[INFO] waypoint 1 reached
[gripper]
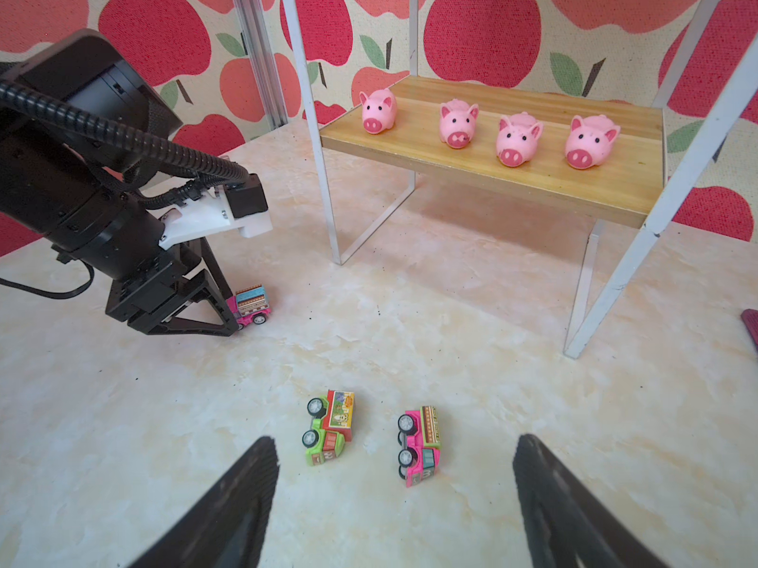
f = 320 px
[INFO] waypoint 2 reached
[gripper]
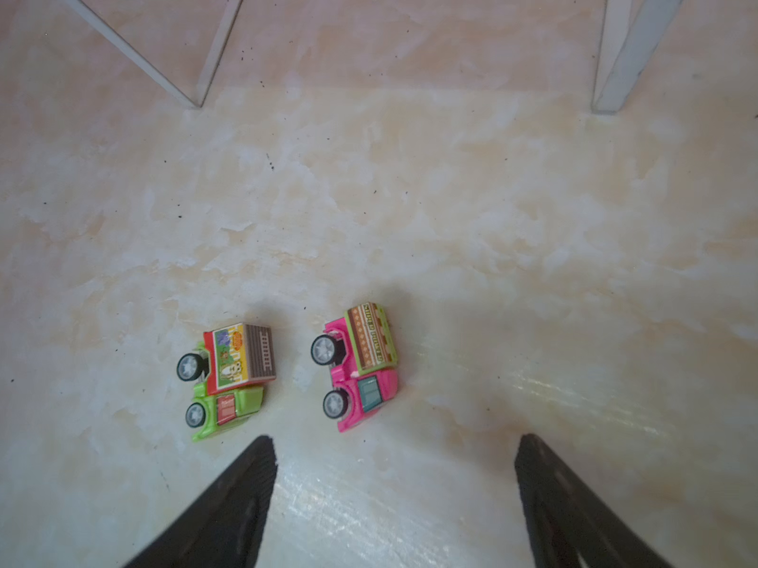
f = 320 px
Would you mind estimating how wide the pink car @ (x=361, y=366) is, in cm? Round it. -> Roughly 3 cm.
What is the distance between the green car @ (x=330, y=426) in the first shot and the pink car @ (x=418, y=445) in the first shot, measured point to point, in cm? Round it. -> It's about 7 cm.
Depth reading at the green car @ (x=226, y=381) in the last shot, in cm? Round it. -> Roughly 16 cm from the viewpoint.
